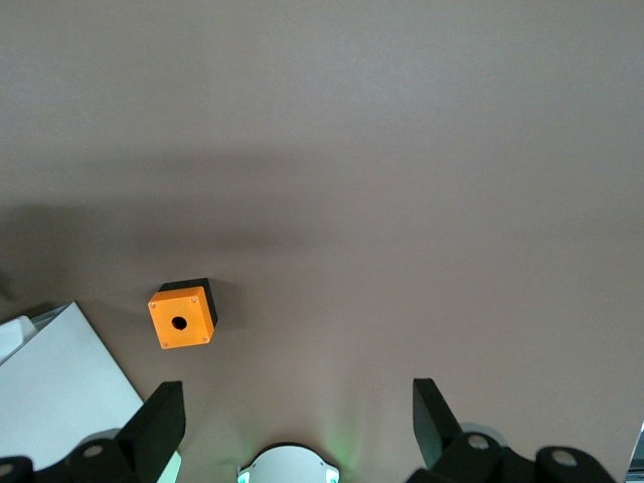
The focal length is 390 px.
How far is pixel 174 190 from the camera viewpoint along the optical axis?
0.556m

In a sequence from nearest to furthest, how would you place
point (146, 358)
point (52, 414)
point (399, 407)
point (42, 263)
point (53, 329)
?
point (52, 414) → point (53, 329) → point (42, 263) → point (146, 358) → point (399, 407)

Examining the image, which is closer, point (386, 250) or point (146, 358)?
point (386, 250)

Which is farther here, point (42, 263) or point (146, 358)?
point (146, 358)

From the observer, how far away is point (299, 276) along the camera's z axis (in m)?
0.608

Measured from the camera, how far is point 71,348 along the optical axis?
554 mm

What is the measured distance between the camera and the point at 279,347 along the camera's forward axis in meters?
0.649

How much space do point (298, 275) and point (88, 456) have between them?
0.507m

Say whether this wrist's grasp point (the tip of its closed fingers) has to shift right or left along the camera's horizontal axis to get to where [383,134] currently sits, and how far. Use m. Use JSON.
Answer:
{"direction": "right", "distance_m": 0.094}

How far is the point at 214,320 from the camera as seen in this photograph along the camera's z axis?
61.1 cm

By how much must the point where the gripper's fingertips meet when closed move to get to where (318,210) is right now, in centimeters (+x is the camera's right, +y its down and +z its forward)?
(0.2, -10.7, 41.0)

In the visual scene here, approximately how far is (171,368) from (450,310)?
0.476 m

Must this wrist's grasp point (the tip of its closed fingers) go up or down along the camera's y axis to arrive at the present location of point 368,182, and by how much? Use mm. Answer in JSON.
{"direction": "up", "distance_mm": 147}

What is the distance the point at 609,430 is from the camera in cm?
74.2

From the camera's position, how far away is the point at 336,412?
0.700m

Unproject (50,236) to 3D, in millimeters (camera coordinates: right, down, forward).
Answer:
(-404, -9, 569)

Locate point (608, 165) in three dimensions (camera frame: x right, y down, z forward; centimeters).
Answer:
(41.9, -11.4, 56.8)

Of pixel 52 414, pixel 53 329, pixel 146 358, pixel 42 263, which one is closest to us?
pixel 52 414

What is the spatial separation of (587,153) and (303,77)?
422 mm

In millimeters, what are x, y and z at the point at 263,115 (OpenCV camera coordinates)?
(-83, -173, 526)

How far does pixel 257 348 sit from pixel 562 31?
63.8cm

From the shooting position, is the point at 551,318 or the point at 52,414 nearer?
the point at 52,414

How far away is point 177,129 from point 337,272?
308 millimetres

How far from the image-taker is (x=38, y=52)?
490 millimetres

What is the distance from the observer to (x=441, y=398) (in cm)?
12.9

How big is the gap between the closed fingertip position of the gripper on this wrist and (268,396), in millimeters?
567

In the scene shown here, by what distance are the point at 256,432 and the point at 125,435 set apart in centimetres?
66.3
